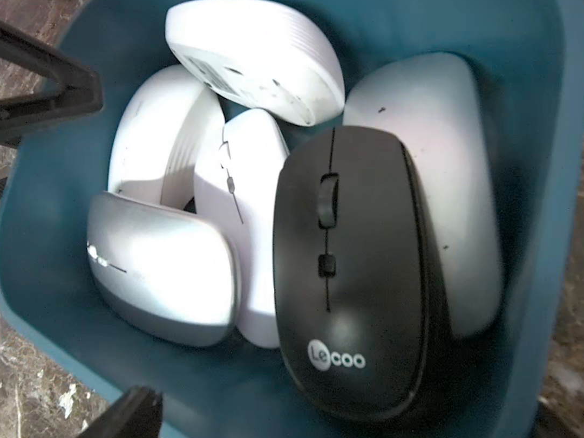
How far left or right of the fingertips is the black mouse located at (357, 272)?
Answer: Right 1.1 centimetres
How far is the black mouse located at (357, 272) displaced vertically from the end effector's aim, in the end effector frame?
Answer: Up 2.1 centimetres
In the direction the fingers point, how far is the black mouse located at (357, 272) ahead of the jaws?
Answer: 2.6 centimetres
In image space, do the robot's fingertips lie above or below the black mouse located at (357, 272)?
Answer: Below
